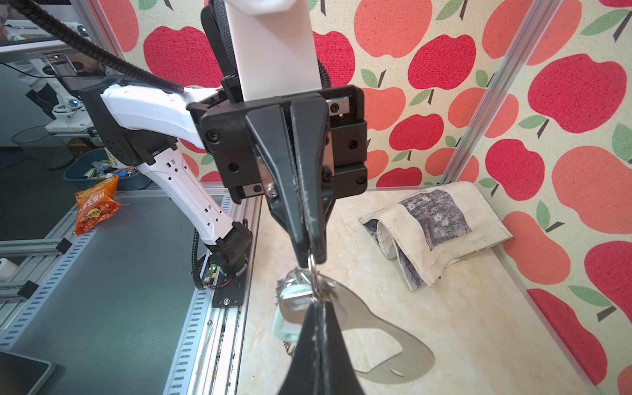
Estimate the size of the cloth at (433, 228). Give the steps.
Physical span ≈ 34.8 cm
Edges: (386, 257), (484, 198)
Span in the image = √((484 - 386)² + (257 - 198)²) = 114 px
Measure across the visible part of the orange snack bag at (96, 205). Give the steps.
Physical span ≈ 9.9 cm
Edges: (89, 189), (103, 220)
Span in the image = √((103 - 89)² + (220 - 189)²) = 34 px
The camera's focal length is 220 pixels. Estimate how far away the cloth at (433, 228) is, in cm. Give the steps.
Depth = focal length × physical span / span in the image = 220 × 34.8 / 114 = 67.2 cm
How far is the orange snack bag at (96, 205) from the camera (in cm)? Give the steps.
Depth = focal length × physical span / span in the image = 220 × 9.9 / 34 = 64.1 cm
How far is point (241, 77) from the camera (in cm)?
12.8
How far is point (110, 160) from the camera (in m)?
0.77
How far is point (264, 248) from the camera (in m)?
0.65
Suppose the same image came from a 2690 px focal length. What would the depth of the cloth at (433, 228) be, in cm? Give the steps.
Depth = focal length × physical span / span in the image = 2690 × 34.8 / 114 = 821.2 cm
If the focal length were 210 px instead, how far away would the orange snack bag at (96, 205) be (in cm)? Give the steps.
Depth = focal length × physical span / span in the image = 210 × 9.9 / 34 = 61.1 cm
